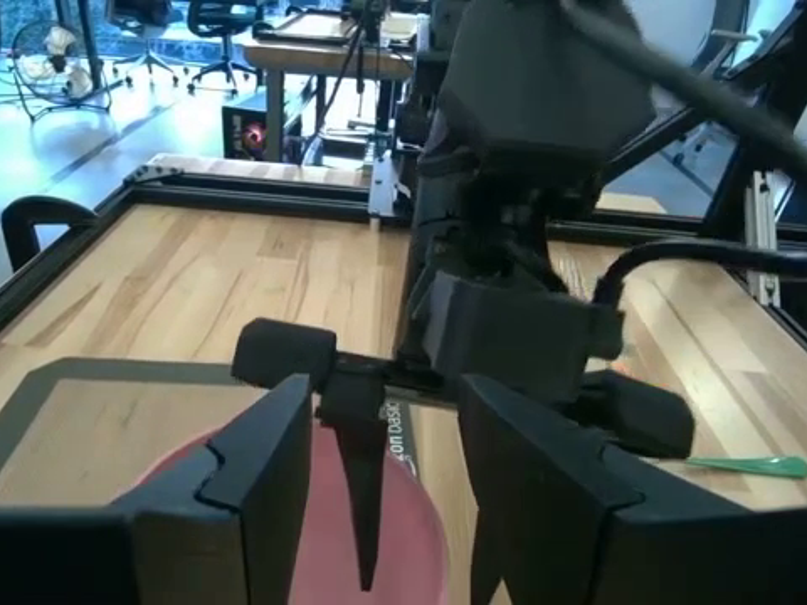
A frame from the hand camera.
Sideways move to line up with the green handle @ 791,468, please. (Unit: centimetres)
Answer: right 31.1 cm
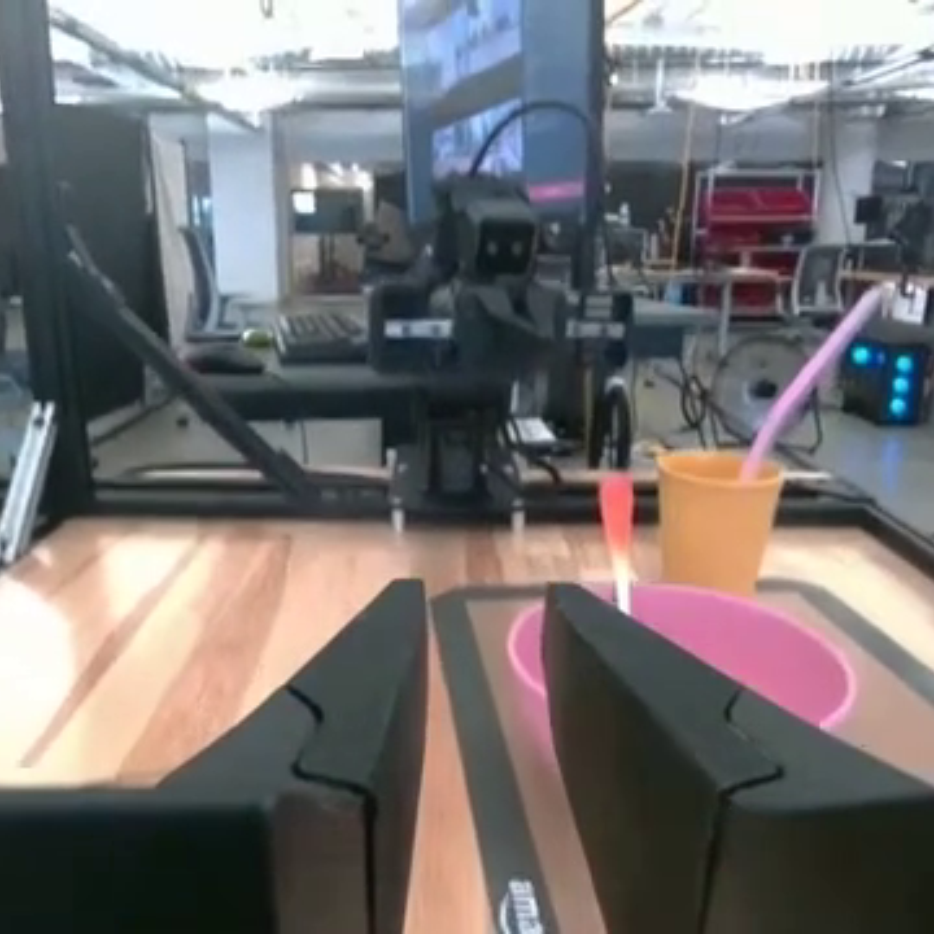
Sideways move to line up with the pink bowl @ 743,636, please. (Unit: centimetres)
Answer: right 16.0 cm
